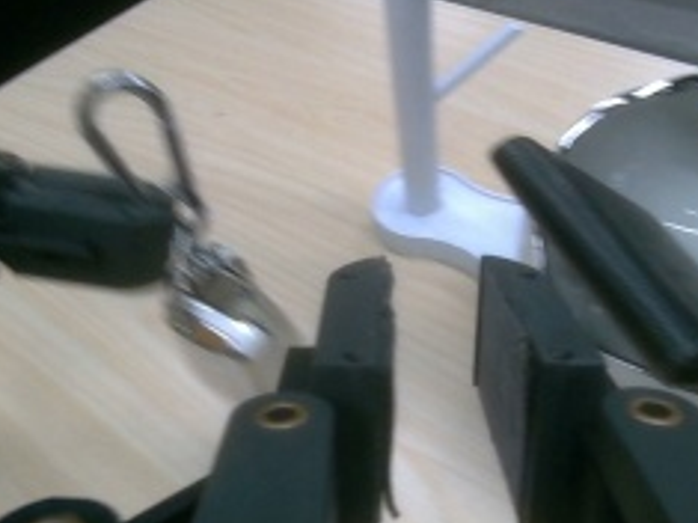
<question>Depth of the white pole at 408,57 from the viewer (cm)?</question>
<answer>~28.6 cm</answer>
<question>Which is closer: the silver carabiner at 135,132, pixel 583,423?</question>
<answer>pixel 583,423</answer>
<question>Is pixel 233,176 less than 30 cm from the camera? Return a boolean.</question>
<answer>false</answer>
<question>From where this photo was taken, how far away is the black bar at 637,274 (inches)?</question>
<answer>~7.3 in</answer>
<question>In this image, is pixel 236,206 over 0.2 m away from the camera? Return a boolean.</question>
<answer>true</answer>
